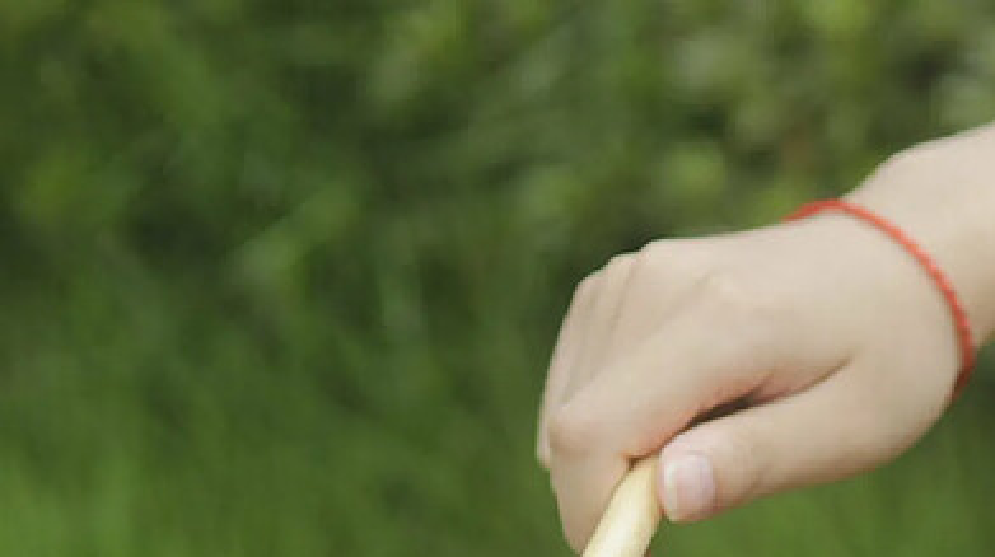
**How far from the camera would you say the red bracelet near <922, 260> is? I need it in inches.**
Its depth is about 33 inches.

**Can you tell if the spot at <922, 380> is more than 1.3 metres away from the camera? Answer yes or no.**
no

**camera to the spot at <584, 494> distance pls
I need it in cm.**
Maybe 80 centimetres.

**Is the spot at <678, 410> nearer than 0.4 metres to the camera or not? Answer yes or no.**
no

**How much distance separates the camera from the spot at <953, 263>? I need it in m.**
It's 0.83 metres away.

